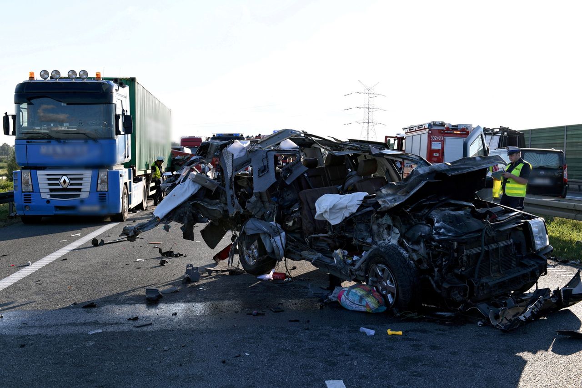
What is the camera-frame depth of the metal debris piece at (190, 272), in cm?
685.9
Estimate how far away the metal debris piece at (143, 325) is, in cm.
496.1
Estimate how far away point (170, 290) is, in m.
6.32
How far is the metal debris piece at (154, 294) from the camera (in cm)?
589.8
